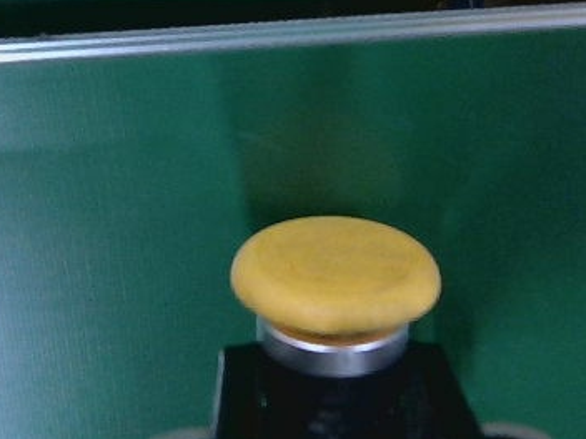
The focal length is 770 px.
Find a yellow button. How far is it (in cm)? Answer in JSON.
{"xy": [332, 280], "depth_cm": 14.1}
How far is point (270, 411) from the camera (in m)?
0.140
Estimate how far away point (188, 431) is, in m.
0.123
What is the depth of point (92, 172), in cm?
15.6
